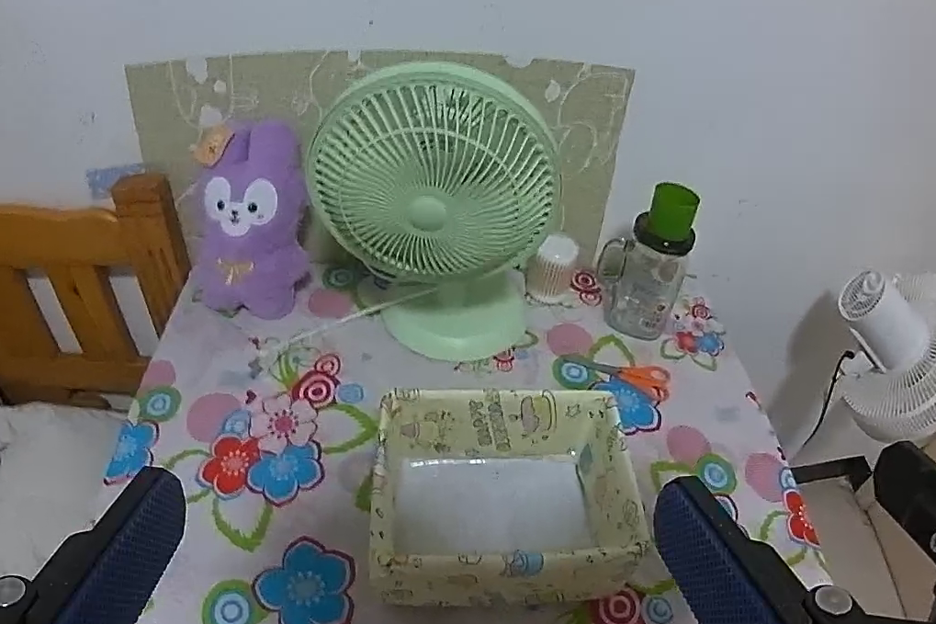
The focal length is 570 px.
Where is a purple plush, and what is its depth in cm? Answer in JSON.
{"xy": [253, 192], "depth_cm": 59.6}
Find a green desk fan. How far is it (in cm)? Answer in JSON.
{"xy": [433, 166], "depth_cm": 41.8}
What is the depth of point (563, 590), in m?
0.38
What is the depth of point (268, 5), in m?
0.53
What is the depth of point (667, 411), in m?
0.56
